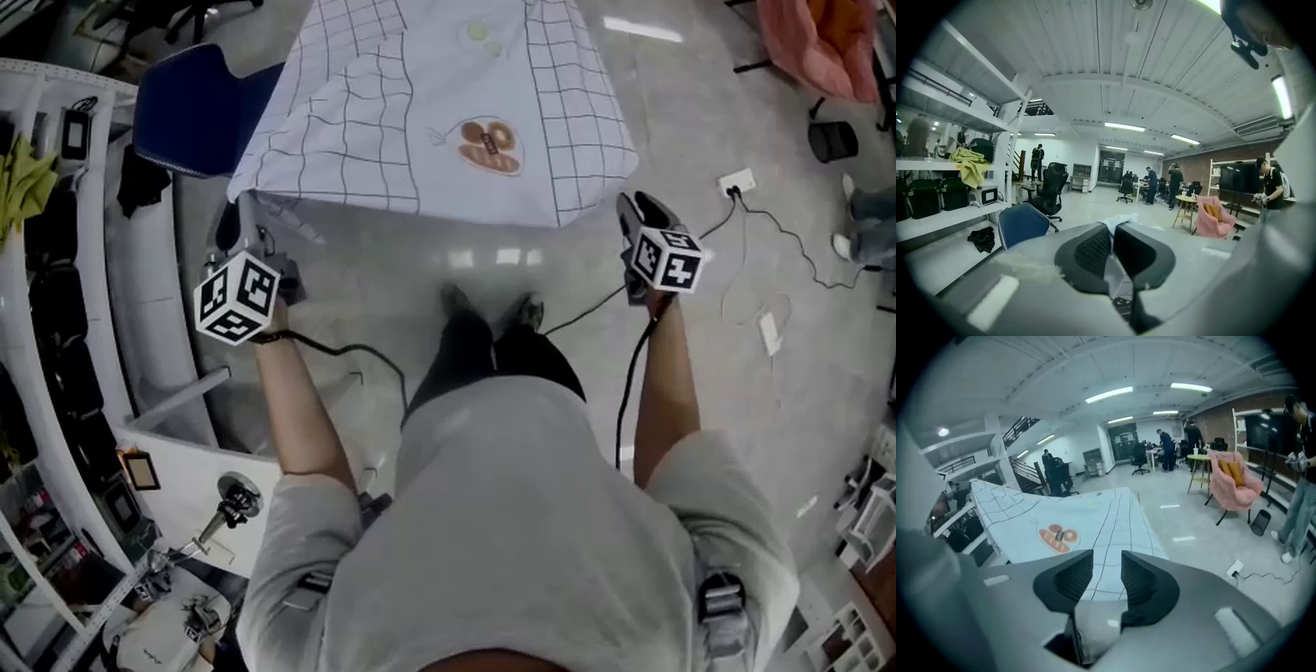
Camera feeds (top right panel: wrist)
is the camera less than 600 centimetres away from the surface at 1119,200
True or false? True.
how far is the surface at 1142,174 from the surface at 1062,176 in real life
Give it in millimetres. 4454 millimetres.
